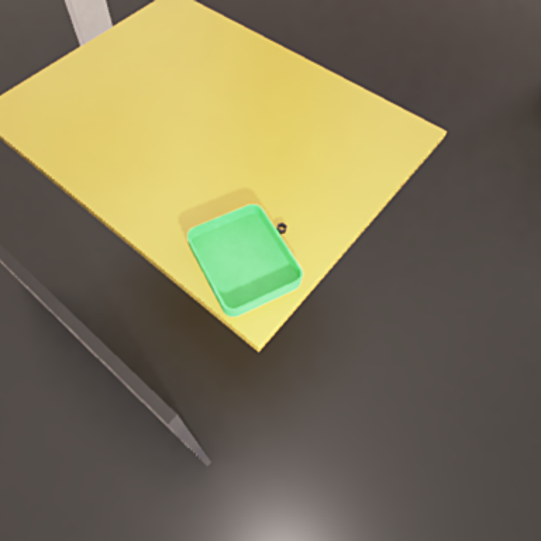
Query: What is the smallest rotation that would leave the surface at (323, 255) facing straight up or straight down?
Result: around 0°
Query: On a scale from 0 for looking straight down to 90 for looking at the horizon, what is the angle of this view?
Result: around 28°
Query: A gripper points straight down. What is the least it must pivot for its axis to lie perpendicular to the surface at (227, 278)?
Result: around 0°
